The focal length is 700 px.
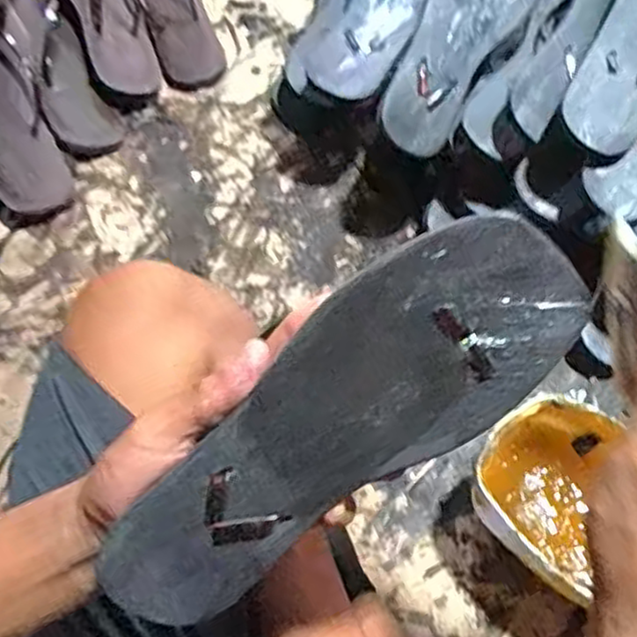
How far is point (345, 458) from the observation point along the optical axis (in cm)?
32.2

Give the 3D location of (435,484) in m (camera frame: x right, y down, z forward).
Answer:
(0.110, 0.156, 0.628)

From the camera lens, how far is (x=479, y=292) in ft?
0.976

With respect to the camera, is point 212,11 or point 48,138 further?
point 212,11

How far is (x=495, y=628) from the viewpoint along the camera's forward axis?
0.563 m

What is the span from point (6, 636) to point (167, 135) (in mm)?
601

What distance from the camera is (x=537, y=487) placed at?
568 mm

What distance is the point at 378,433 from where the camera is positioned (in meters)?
0.319

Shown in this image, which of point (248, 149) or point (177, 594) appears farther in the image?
point (248, 149)

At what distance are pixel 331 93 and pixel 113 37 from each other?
0.309 m

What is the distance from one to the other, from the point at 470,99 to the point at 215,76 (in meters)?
0.344

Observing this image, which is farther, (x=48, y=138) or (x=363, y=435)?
(x=48, y=138)

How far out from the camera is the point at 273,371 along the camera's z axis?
31.5 centimetres

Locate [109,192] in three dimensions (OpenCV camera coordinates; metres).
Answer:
(-0.200, -0.123, 0.832)

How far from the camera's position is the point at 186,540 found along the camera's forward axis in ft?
1.078

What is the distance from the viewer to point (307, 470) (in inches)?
12.75

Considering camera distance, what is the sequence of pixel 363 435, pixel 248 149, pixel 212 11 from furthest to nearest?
pixel 212 11
pixel 248 149
pixel 363 435

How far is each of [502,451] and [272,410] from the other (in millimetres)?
336

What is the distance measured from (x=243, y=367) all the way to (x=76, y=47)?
0.684m

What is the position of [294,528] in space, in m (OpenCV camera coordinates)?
(-0.009, 0.099, 0.329)

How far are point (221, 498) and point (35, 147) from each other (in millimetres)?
594

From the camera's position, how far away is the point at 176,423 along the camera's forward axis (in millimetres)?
330

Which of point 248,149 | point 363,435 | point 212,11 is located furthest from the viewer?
point 212,11
